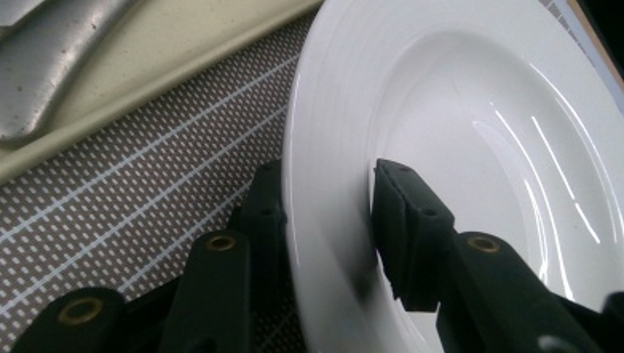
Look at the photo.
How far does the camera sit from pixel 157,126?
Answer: 9.8 cm.
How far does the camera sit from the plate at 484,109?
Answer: 16.6 cm.
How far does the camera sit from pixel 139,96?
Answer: 8.4 cm.
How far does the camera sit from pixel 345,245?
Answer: 7.4 cm.
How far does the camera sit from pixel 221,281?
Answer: 5.8 cm.
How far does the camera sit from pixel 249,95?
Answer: 11.6 cm.
